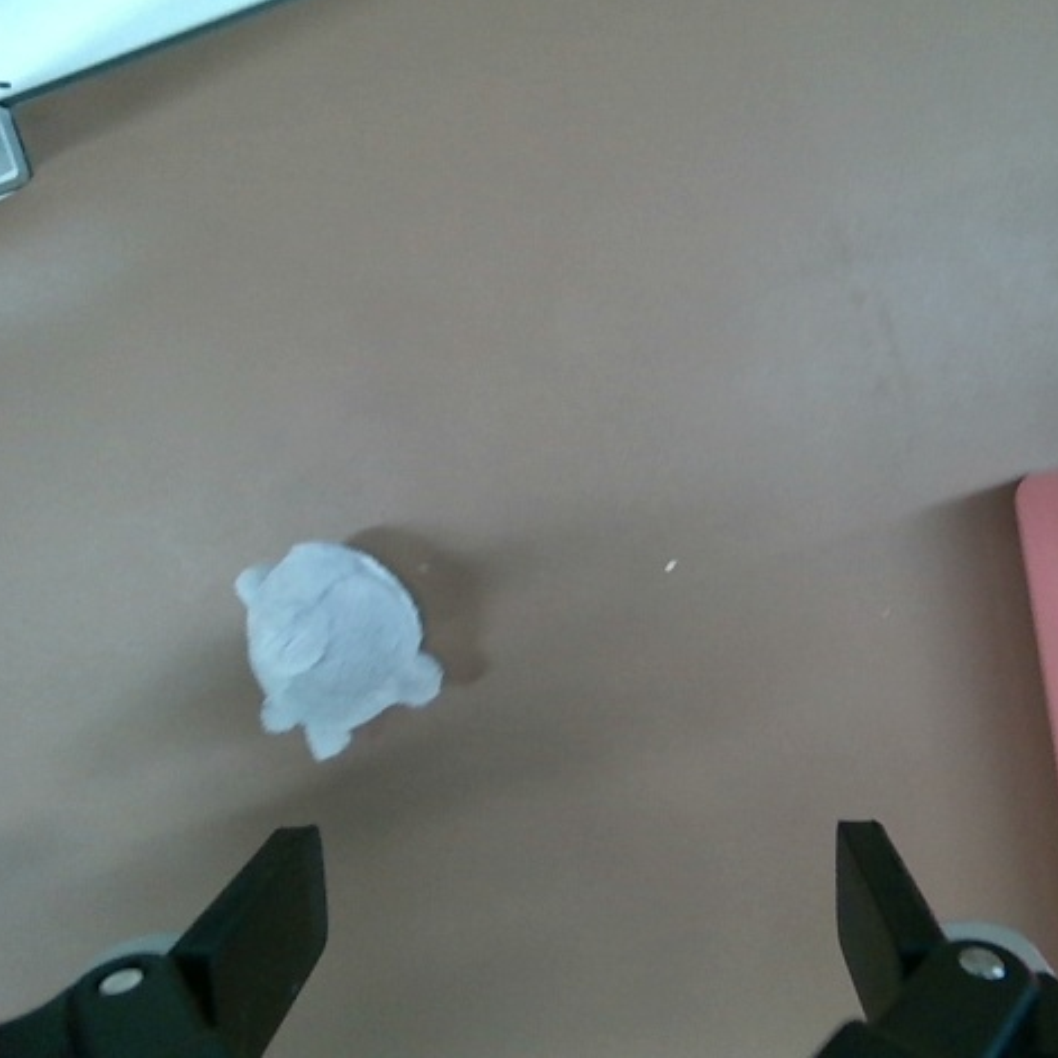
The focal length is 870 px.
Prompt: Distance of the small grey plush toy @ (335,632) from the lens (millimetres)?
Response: 442 millimetres

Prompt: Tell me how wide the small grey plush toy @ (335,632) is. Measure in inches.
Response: 3.4 inches

